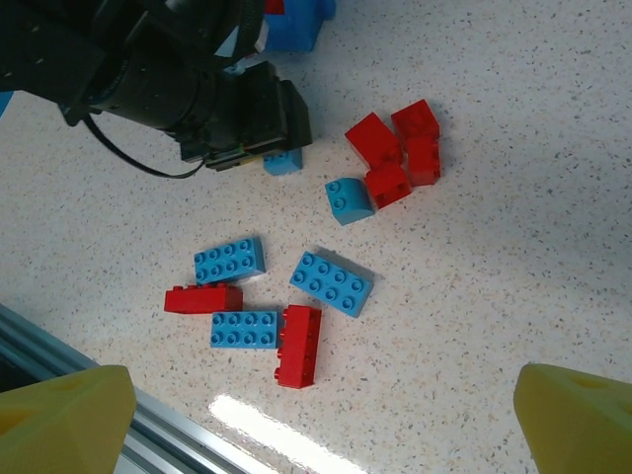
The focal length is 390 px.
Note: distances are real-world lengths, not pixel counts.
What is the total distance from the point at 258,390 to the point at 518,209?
0.871ft

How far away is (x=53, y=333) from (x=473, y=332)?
1.423 feet

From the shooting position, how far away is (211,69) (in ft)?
0.78

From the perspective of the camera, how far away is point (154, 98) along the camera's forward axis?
216 millimetres

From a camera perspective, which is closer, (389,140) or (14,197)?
(389,140)

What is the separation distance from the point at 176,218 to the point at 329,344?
0.21 m

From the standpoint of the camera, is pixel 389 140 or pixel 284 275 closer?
pixel 389 140

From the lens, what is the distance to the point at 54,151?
50.3cm

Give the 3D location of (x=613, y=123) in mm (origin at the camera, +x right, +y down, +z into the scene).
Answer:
(234, -93, 302)

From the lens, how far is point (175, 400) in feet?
1.18

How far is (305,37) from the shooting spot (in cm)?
37.4

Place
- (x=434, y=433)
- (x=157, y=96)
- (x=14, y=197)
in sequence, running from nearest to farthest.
(x=157, y=96)
(x=434, y=433)
(x=14, y=197)

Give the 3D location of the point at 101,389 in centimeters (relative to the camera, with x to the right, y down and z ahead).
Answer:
(-4.6, 3.2, 8.2)

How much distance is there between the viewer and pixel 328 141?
14.90 inches

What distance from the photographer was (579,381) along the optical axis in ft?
0.26

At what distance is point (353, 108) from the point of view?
0.38 metres

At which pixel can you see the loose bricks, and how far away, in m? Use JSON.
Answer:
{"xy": [300, 338], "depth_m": 0.305}

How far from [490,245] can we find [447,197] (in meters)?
0.05
